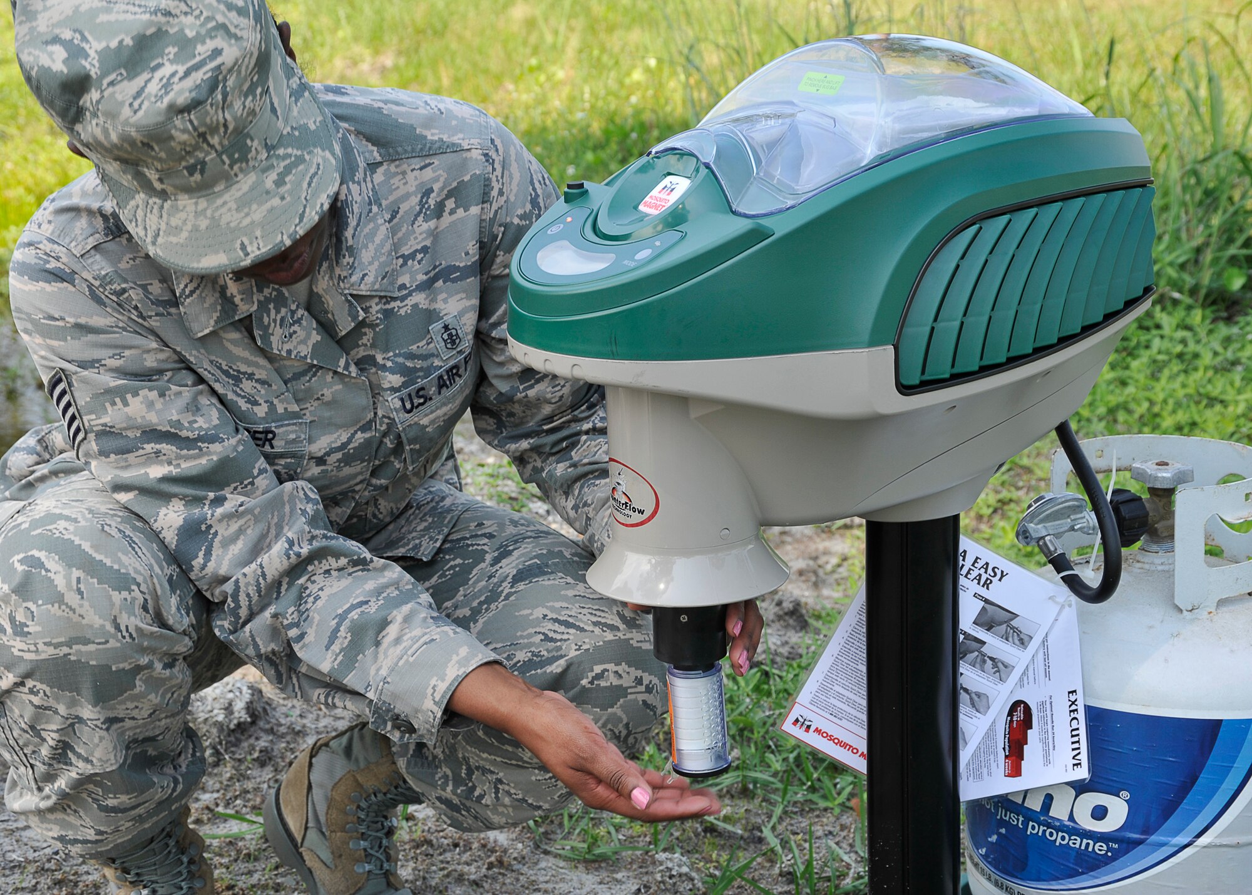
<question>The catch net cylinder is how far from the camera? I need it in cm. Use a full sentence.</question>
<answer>Along the camera's viewing axis, the catch net cylinder is 153 centimeters out.</answer>
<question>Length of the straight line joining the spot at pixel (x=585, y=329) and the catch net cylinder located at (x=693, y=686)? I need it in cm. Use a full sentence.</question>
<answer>In the real scene, the spot at pixel (x=585, y=329) and the catch net cylinder located at (x=693, y=686) are separated by 33 centimeters, point to point.</answer>
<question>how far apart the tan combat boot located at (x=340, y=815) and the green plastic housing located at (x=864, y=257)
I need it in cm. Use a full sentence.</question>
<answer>The straight-line distance between the tan combat boot located at (x=340, y=815) and the green plastic housing located at (x=864, y=257) is 100 centimeters.</answer>
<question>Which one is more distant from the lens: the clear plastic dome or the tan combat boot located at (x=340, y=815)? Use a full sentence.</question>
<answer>Ranking the clear plastic dome and the tan combat boot located at (x=340, y=815) by depth, the farther comes out as the tan combat boot.</answer>
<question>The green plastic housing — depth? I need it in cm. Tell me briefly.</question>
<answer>The green plastic housing sits 135 centimeters from the camera.</answer>
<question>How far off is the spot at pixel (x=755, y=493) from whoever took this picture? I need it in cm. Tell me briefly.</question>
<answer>The depth of the spot at pixel (x=755, y=493) is 148 centimeters.</answer>
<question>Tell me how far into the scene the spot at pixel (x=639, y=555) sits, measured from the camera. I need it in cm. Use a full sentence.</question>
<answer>The spot at pixel (x=639, y=555) has a depth from the camera of 149 centimeters.</answer>
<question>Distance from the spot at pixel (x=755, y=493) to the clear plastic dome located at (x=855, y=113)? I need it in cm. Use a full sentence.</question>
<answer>The estimated distance from the spot at pixel (x=755, y=493) to the clear plastic dome located at (x=855, y=113) is 30 centimeters.</answer>
